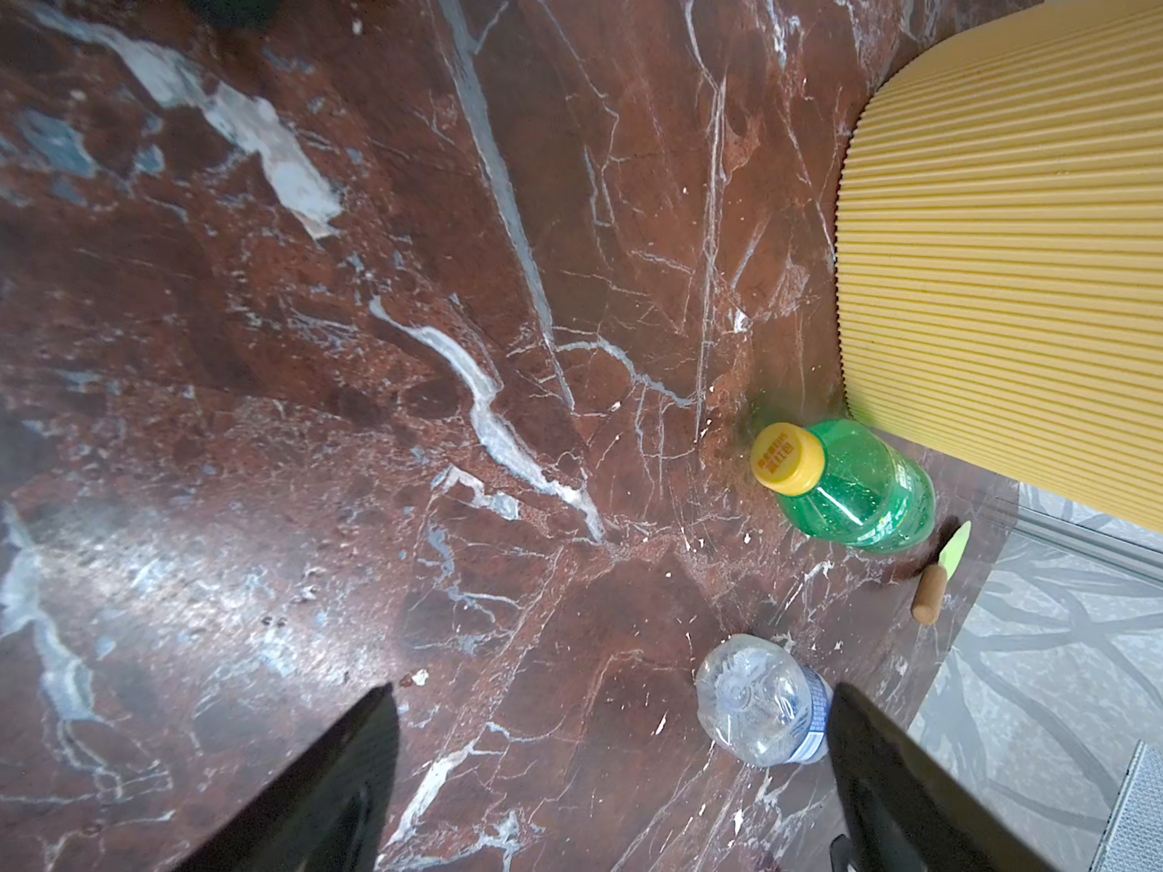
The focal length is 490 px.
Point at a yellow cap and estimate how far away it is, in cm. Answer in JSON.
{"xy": [785, 458], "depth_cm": 22.3}
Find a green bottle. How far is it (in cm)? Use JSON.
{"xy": [853, 492], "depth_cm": 23.9}
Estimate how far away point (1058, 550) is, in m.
0.776
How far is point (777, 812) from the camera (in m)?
0.448
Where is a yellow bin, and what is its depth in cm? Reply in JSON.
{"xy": [1076, 201], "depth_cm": 18.2}
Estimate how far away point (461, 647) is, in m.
0.186
